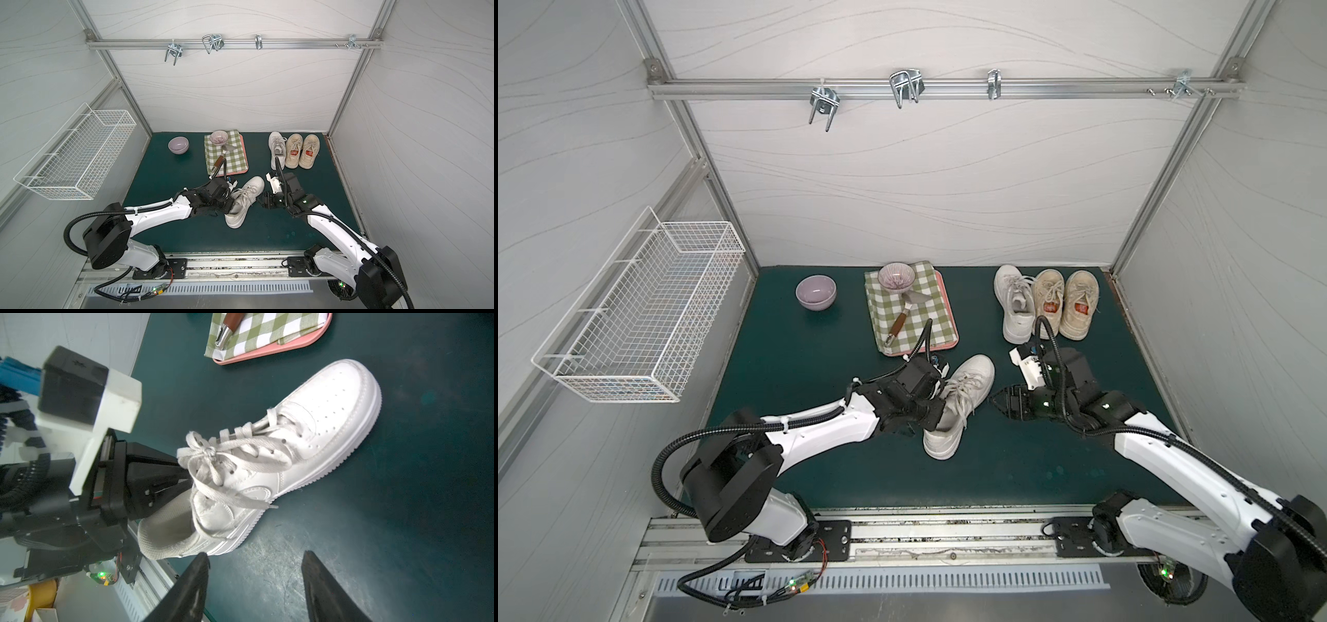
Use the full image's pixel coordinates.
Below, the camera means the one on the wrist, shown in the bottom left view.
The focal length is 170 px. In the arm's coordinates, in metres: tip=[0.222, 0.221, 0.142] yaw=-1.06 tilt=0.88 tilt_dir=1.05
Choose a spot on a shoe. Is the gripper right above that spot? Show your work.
Shoe: at (293, 452)
Where the gripper would land: (309, 537)
Error right in the picture: about 0.008 m (measured parallel to the ground, though from here the point appears left of the landing spot)
Error up in the picture: about 0.078 m
Picture right, in the arm's axes = (cos(yaw), sin(yaw)) = (cos(-1.06), sin(-1.06)) = (0.489, -0.872)
Picture up, in the arm's axes = (-sin(yaw), cos(yaw)) = (0.872, 0.489)
Move = error right * picture right + error up * picture up = 0.008 * (0.489, -0.872) + 0.078 * (0.872, 0.489) = (0.072, 0.031) m
Target = tip + move = (0.222, 0.221) + (0.072, 0.031) = (0.294, 0.252) m
Distance to move = sqrt(0.072^2 + 0.031^2) = 0.078 m
Lined up (within 0.02 m)? 0.078 >= 0.02, so no
